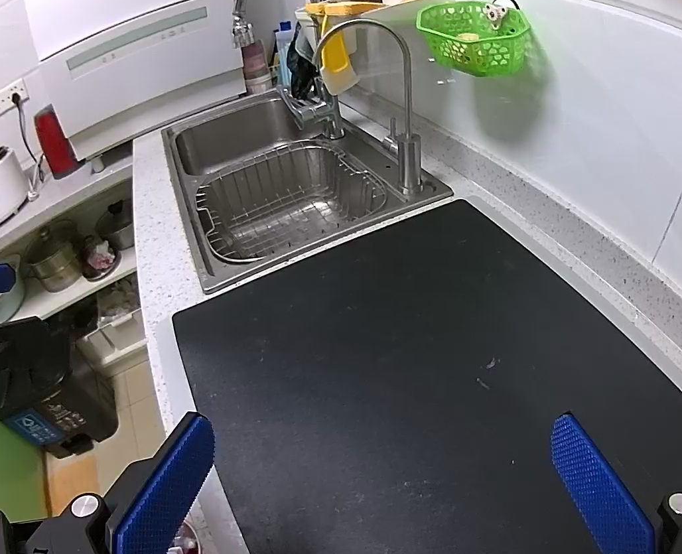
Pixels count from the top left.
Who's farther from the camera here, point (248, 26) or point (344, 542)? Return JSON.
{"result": "point (248, 26)"}
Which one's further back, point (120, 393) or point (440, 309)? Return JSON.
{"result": "point (120, 393)"}
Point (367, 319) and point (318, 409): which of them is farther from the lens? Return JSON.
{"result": "point (367, 319)"}
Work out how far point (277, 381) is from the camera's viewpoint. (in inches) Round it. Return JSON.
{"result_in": 16}
